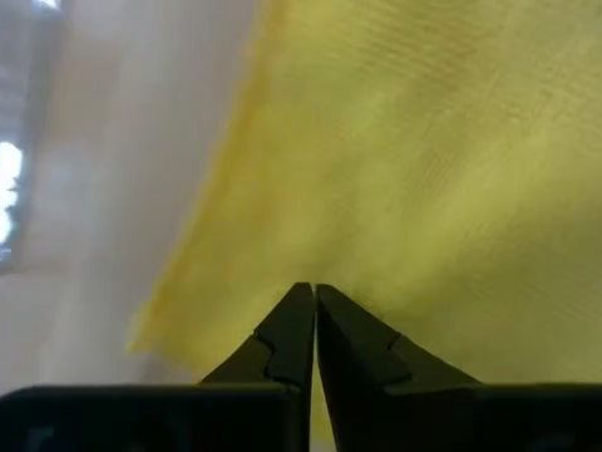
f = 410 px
How far does the surface at column 3, row 68 lie from the point of view of this shot in inches? Roughly is fine. Return JSON. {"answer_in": 6}
Identify the one closer to the camera: the surface at column 316, row 300 or the surface at column 183, row 347. Return JSON. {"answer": "surface at column 316, row 300"}
what is distance of the surface at column 400, row 79 to the camera
I need it in inches. Roughly is fine. Return JSON. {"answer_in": 4}
What is the true 3D distance from the surface at column 108, row 146 to the surface at column 400, row 79 in inches? Roughly is fine. Return JSON. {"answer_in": 4}
Tell me how far into the scene the surface at column 390, row 89 sits, measured from the camera. I need it in inches. Roughly is fine. Return JSON. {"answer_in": 4}
For the surface at column 108, row 146 and the surface at column 322, row 109, which is farther from the camera? Return JSON. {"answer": "surface at column 108, row 146"}
